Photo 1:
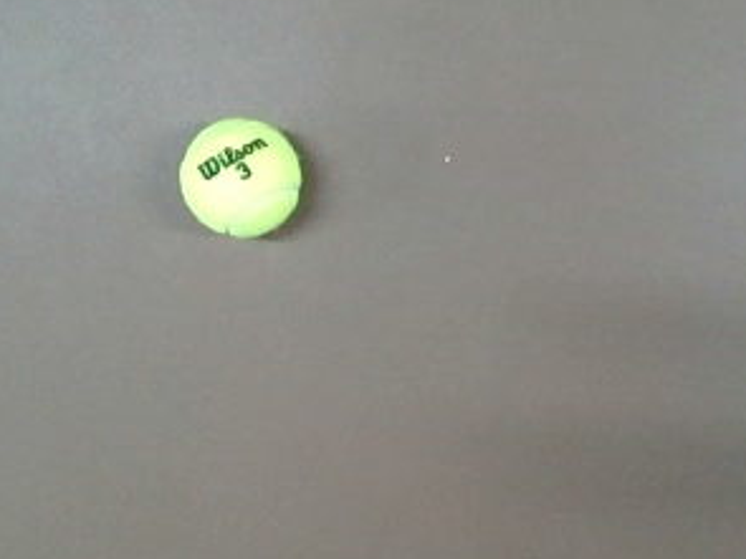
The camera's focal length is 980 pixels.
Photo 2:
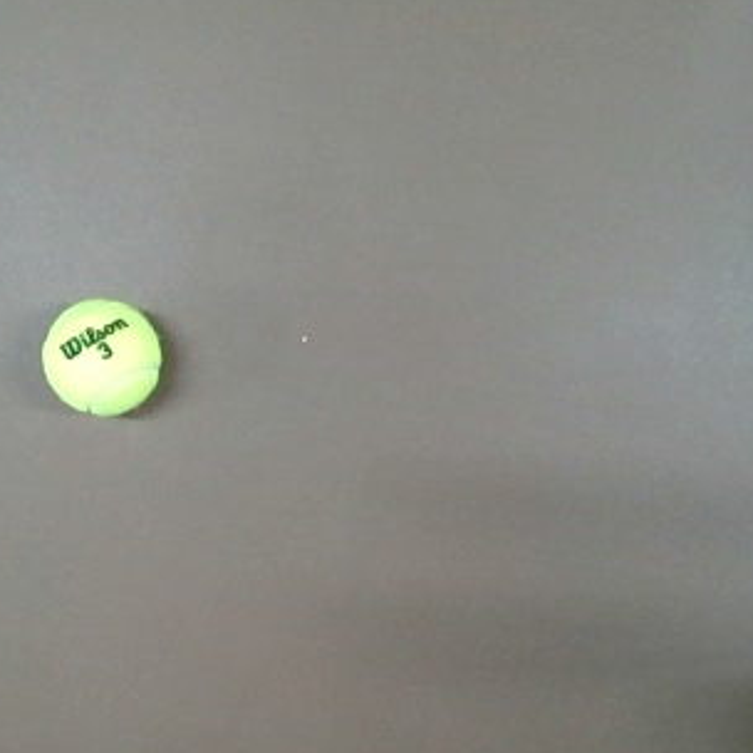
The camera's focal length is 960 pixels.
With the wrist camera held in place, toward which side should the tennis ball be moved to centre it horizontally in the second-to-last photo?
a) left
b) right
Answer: b) right
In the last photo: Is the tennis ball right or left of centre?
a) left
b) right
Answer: a) left
